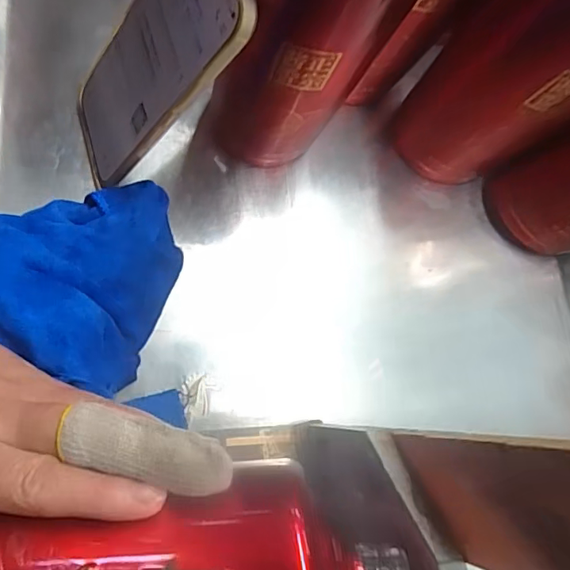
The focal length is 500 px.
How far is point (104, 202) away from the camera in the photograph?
0.297m

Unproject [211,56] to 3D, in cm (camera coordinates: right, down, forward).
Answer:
(-3.6, -10.7, 22.6)

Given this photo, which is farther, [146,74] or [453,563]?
[146,74]

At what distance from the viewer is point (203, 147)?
0.348 metres

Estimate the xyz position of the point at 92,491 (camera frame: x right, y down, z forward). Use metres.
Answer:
(-0.069, 0.072, 0.172)

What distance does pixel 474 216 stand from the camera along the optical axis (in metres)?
0.381

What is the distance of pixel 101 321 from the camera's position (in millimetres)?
266

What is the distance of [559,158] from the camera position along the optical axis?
0.339m

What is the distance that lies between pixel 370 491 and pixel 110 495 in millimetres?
107

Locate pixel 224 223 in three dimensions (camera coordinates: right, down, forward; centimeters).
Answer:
(-4.4, -4.2, 33.6)

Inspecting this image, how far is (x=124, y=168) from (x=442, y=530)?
24.0 cm

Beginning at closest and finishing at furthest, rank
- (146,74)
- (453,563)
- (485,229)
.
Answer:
(453,563) < (146,74) < (485,229)

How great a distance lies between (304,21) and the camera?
0.236 m

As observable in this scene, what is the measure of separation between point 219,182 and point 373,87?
0.127 metres

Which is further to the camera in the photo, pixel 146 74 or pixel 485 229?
pixel 485 229

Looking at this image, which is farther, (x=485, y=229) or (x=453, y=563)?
(x=485, y=229)

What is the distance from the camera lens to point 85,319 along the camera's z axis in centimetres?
25.7

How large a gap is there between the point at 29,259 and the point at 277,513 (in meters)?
0.178

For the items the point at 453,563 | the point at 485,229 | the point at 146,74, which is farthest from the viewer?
the point at 485,229

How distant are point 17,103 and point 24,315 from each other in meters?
0.165

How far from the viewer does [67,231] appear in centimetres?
27.8

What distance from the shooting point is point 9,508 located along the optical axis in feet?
0.559

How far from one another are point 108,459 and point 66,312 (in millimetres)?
104
